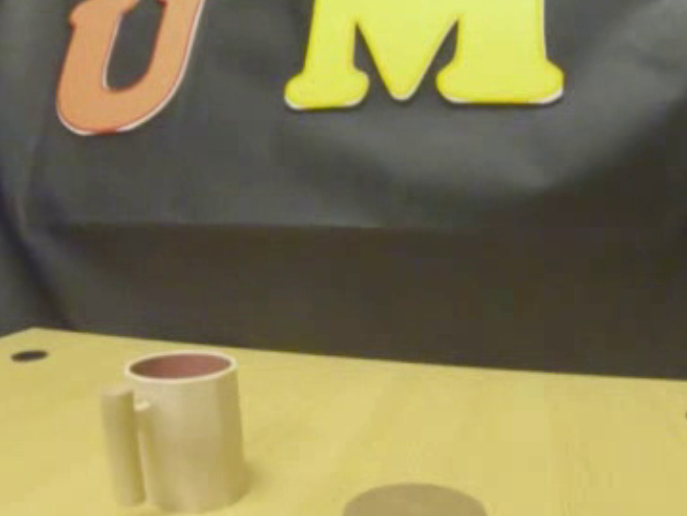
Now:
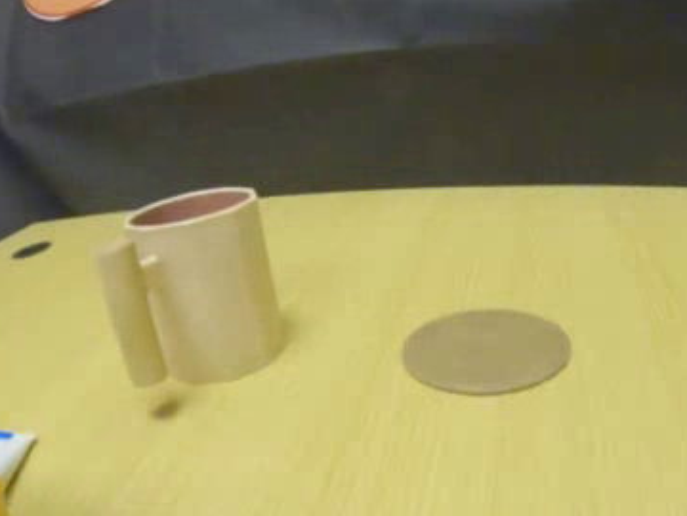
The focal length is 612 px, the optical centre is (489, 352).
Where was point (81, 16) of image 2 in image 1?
[106, 136]
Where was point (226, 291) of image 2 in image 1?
[202, 441]
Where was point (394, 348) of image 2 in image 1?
[337, 507]
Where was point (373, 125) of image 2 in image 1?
[352, 295]
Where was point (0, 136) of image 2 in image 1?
[16, 237]
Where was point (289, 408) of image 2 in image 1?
out of view
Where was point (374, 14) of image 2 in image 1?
[363, 189]
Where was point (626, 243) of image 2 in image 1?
[559, 428]
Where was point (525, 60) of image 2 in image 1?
[494, 248]
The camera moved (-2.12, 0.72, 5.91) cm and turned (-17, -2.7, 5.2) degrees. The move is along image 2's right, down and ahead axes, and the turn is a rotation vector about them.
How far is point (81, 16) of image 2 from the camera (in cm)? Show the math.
In image 1: (106, 136)
Lens distortion: too large to triangulate
Depth by eye ≈ 56.6 cm
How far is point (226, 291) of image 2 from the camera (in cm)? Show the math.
In image 1: (202, 441)
Lens distortion: too large to triangulate
Depth by eye ≈ 27.4 cm
